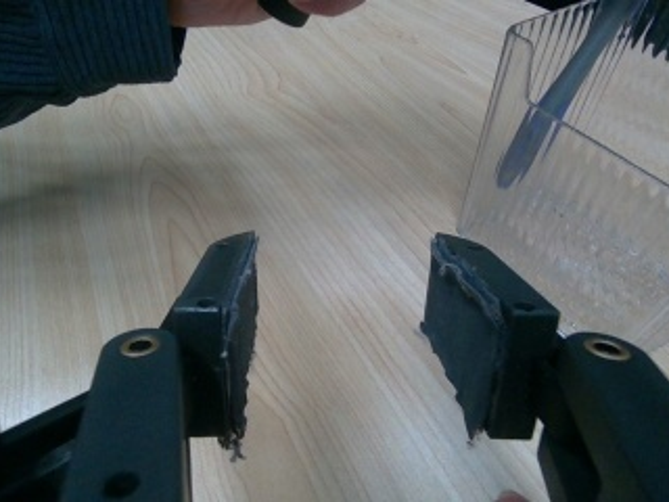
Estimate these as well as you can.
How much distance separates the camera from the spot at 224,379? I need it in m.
0.073 m
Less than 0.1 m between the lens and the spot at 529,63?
No
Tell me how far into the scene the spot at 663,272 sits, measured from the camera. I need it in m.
0.159 m
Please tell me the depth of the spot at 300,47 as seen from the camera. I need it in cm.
42.5 cm
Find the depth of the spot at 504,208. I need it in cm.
21.6 cm
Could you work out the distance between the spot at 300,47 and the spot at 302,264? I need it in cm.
27.9 cm
